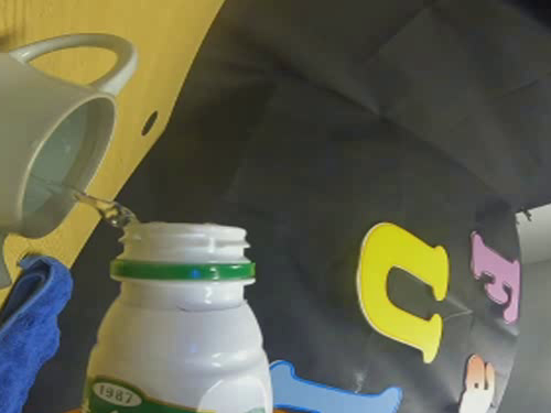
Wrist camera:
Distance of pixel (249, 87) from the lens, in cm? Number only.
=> 67.8
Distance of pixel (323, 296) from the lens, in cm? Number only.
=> 61.5
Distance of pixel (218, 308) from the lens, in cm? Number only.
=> 8.4
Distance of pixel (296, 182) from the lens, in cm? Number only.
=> 69.4
